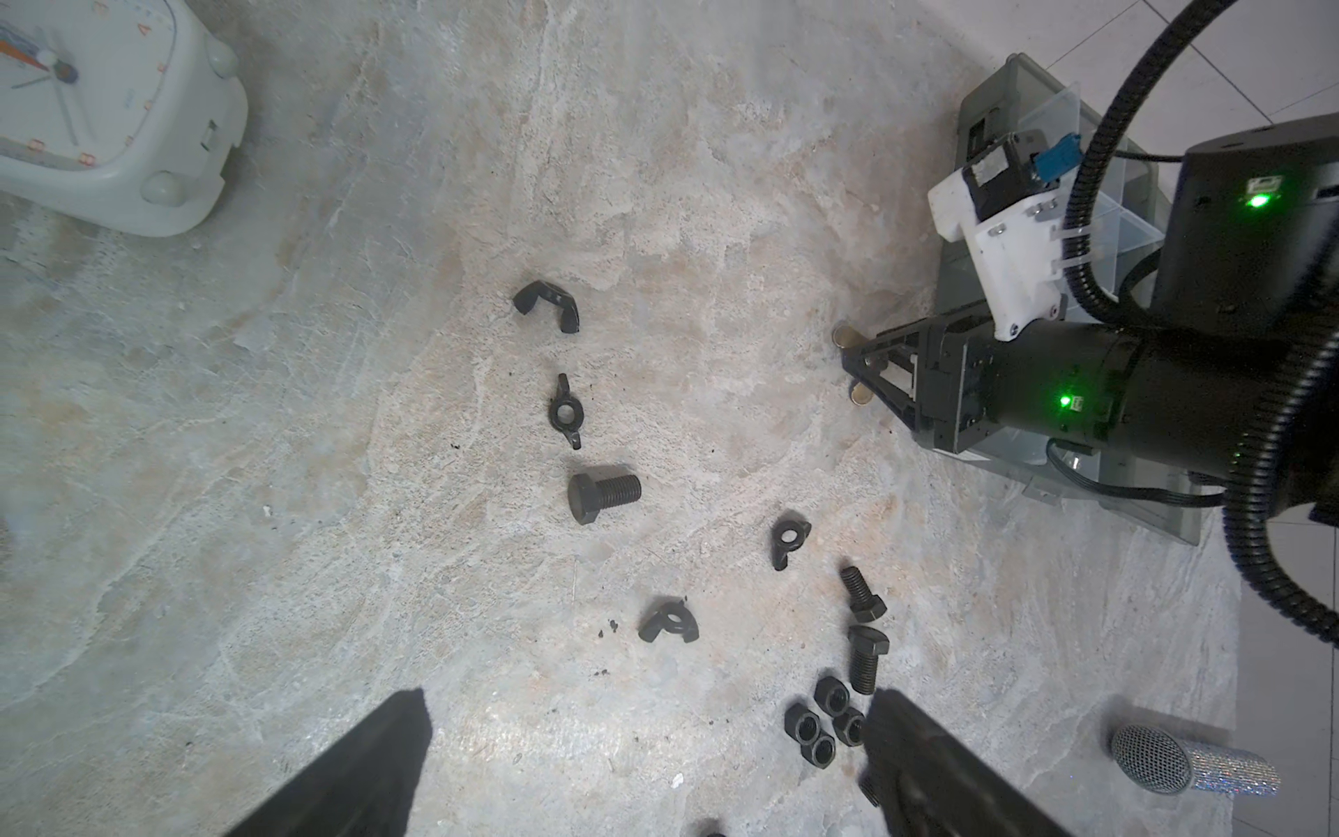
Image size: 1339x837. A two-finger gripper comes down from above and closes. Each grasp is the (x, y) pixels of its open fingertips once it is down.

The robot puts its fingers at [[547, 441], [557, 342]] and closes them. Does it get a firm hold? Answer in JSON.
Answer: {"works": false, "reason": "slips"}

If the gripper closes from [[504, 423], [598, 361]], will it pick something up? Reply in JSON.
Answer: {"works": true}

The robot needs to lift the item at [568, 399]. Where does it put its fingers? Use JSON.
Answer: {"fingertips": [[541, 451], [601, 390]]}

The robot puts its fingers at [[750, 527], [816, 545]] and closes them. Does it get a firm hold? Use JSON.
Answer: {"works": true}

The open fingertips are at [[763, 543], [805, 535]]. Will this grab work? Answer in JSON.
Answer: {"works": true}

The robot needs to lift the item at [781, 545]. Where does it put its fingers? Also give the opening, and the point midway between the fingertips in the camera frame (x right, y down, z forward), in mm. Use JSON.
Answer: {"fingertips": [[748, 538], [819, 540]], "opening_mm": 58, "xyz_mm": [95, 60, 321]}

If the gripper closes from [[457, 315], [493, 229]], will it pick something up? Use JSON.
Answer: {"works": false, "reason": "misses"}

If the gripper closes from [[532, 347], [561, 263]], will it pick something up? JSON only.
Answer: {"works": true}

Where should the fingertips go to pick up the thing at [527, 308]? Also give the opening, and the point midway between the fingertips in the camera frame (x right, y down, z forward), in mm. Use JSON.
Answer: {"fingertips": [[541, 359], [554, 255]], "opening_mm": 59, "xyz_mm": [-58, -75, 272]}

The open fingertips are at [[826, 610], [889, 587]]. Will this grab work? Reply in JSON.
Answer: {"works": true}

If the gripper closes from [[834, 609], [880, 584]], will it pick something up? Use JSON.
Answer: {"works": true}

